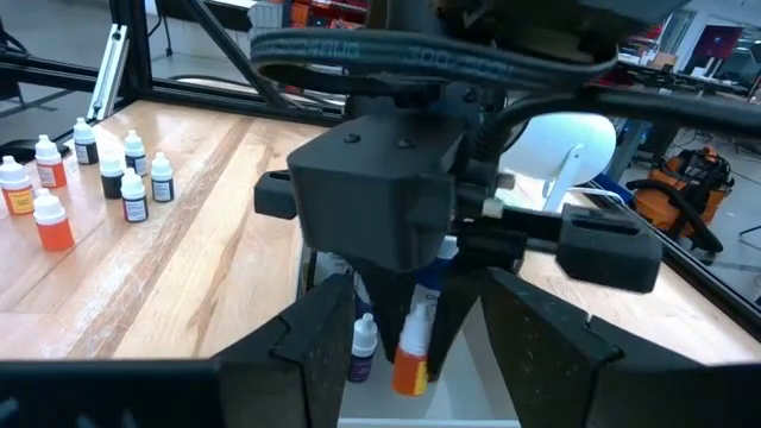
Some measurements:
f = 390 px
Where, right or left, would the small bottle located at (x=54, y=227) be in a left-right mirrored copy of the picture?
right
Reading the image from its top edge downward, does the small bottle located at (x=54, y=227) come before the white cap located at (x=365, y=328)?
yes
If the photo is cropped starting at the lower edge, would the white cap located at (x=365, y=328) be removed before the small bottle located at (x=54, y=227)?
yes
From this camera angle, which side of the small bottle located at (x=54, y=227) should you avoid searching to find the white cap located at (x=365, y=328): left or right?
left
